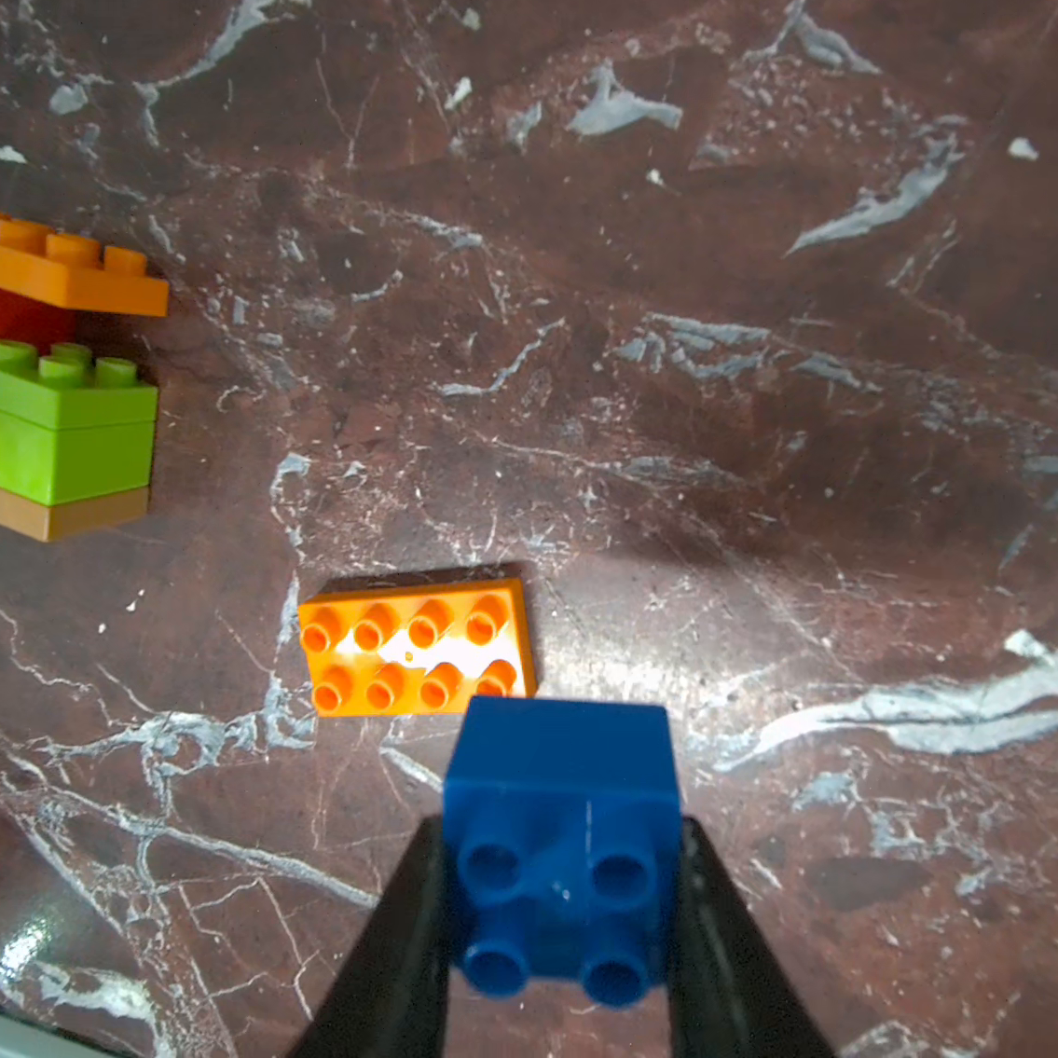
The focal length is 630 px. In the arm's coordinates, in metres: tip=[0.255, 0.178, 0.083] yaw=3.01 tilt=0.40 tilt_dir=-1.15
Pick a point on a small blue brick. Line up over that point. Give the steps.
Small blue brick: pixel (559, 812)
Going straight down, the gripper lands at: (558, 848)
Gap right in the image: about 0.002 m
Gap up in the image: about 0.012 m
Image right, in the arm's axes = (cos(yaw), sin(yaw)) = (cos(3.01), sin(3.01)) = (-0.991, 0.131)
Image up, in the arm's axes = (-sin(yaw), cos(yaw)) = (-0.131, -0.991)
Move = gap right * image right + gap up * image up = 0.002 * (-0.991, 0.131) + 0.012 * (-0.131, -0.991) = (-0.004, -0.012) m
New position = tip + move = (0.255, 0.178) + (-0.004, -0.012) = (0.251, 0.166) m
Length of the move = sqrt((-0.004)^2 + (-0.012)^2) = 0.013 m
Already lined up (within 0.02 m)? 0.013 < 0.02, so yes
